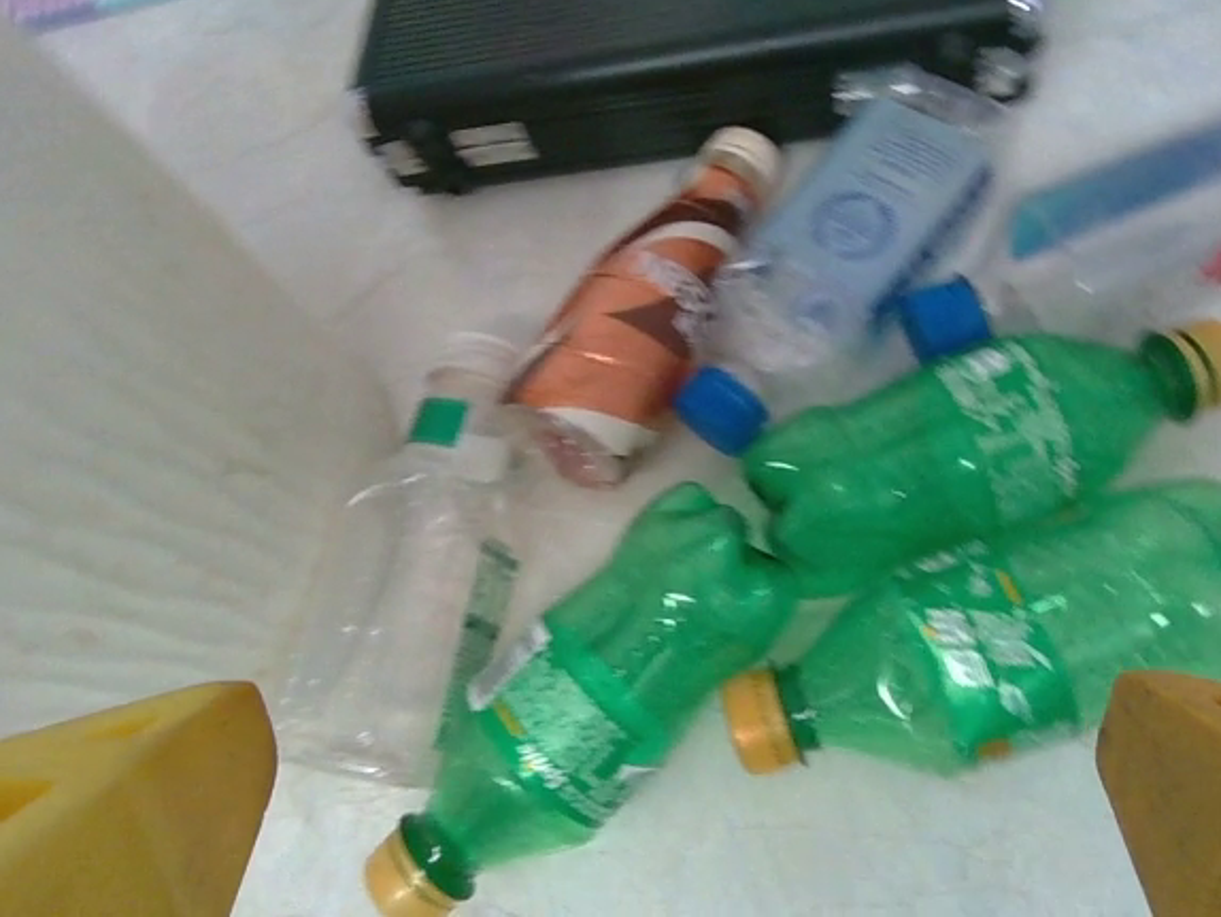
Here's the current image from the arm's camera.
> How wide does the hand have to open to take the yellow cap at x=758, y=726?
1.6 cm
> how long the yellow cap at x=758, y=726 in real life
2.9 cm
